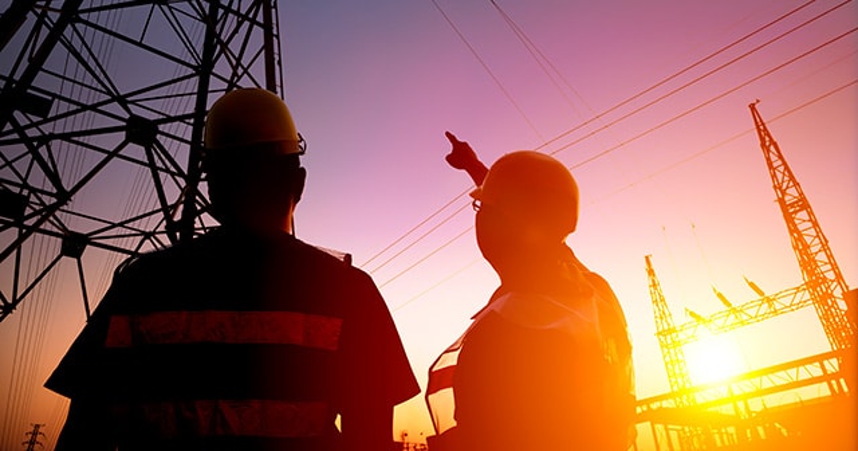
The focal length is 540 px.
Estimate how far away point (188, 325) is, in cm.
106.7
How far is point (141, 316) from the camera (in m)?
1.075
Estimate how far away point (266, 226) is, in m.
1.191
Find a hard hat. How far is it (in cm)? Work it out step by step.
Pixel: (531, 189)
Edges: (487, 173), (577, 207)
Span in the image = √((577 − 487)² + (207 − 173)²) = 96 px
Physical span ≈ 25.3 cm
Depth = focal length × physical span / span in the image = 540 × 25.3 / 96 = 142.3 cm
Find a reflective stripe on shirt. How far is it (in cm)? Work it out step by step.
Pixel: (223, 329)
Edges: (107, 329), (338, 329)
Span in the image = 338 − 107 = 231 px
Physical span ≈ 46.3 cm
Depth = focal length × physical span / span in the image = 540 × 46.3 / 231 = 108.2 cm
